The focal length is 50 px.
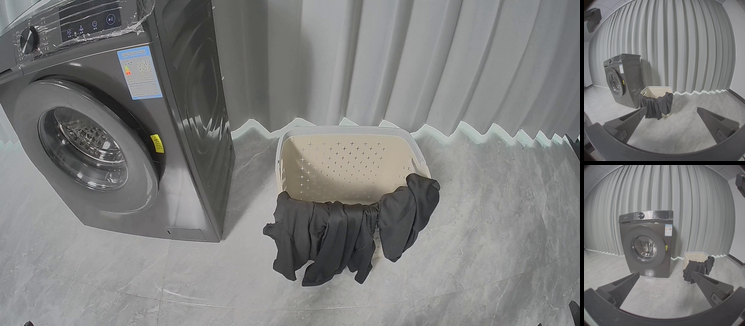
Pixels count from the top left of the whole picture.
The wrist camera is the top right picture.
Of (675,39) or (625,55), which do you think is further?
(675,39)

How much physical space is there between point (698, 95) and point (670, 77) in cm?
73.6

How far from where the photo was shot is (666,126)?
1.688 ft

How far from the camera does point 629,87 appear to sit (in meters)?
0.686

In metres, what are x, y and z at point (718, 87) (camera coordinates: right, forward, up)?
(1.350, 0.970, -0.185)

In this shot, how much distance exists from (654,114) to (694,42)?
1281 mm

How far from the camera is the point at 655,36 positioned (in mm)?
887

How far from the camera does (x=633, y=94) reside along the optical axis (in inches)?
29.87

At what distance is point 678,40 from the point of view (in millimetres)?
854

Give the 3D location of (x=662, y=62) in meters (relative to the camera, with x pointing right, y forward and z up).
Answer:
(-0.035, 0.982, 0.327)

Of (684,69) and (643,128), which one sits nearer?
(643,128)

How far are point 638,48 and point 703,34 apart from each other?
4.369 feet

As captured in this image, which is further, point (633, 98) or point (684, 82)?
point (684, 82)

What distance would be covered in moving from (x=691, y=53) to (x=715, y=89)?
3.379 feet

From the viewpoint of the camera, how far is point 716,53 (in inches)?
29.52

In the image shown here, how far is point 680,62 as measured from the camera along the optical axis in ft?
3.163

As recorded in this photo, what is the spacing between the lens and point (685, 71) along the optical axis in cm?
98.8
